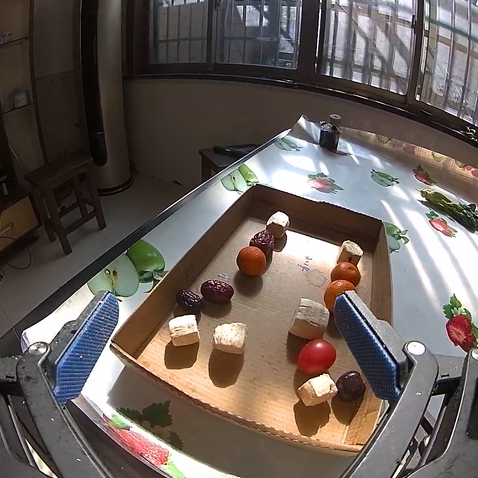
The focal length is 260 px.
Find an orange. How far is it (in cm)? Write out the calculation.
Location: (252, 260)
Edges: (236, 261), (266, 261)
Size in pixels = 266 - 236 = 30 px
Real size ≈ 3.2 cm
Distance from the camera = focal length × real size / size in pixels = 260 × 3.2 / 30 = 27.7 cm
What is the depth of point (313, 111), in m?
1.250
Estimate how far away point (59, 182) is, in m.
1.157
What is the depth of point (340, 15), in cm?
101.9
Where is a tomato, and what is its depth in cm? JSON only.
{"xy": [315, 357], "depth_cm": 17.3}
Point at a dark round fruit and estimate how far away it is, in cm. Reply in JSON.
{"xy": [350, 386], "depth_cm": 15.6}
